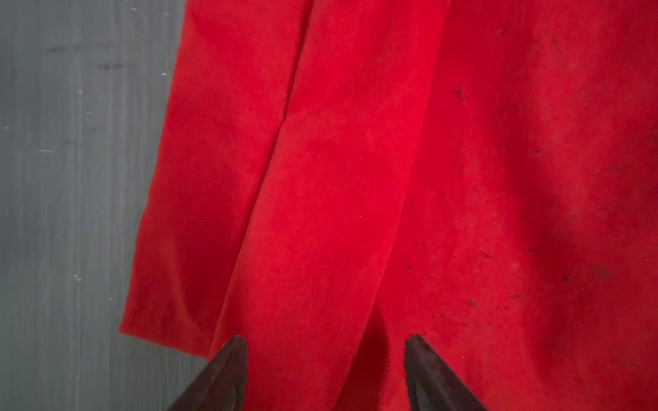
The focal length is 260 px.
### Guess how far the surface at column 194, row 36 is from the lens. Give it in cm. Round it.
About 14 centimetres.

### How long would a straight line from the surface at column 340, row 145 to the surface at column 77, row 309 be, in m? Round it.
Approximately 0.20 metres.

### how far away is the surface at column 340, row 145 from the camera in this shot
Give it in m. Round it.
About 0.11 metres.

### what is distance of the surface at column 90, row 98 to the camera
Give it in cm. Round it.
Close to 16 centimetres.

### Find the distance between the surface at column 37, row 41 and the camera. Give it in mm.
Its depth is about 172 millimetres.

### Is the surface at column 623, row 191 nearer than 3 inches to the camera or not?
no

